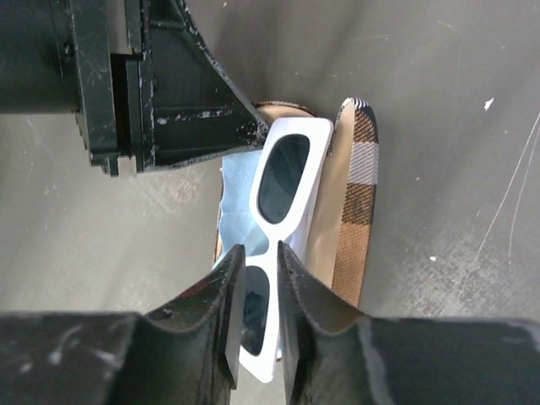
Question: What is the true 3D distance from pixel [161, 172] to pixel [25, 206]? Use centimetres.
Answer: 14.6 centimetres.

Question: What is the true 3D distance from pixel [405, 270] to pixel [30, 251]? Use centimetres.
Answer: 31.1 centimetres.

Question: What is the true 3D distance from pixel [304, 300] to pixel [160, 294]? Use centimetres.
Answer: 19.7 centimetres.

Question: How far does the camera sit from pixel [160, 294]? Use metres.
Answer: 0.254 metres.

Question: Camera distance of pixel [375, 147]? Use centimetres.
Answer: 15.5 centimetres.

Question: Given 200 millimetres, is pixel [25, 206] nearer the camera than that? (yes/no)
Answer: No.

